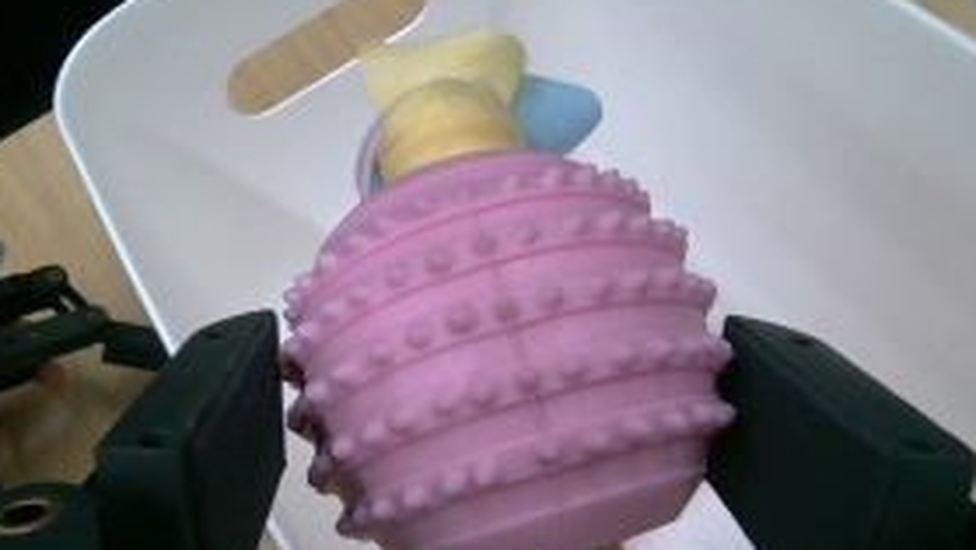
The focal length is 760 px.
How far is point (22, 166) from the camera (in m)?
0.409
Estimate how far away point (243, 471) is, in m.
0.084
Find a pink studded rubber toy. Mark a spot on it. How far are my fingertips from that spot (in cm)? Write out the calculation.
Where the fingertips would meet: pixel (495, 387), depth ≈ 11.2 cm
Pink studded rubber toy: pixel (505, 359), depth ≈ 7.9 cm
Ahead = object depth − fingertip depth = 7.9 − 11.2 = -3.3 cm
Right of the fingertips ≈ -0.2 cm
Down from the fingertips ≈ -0.5 cm
Distance = √(ahead² + right² + down²) = √((-3.3)² + (-0.2)² + (-0.5)²) = 3.3 cm
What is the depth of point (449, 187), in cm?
8.6
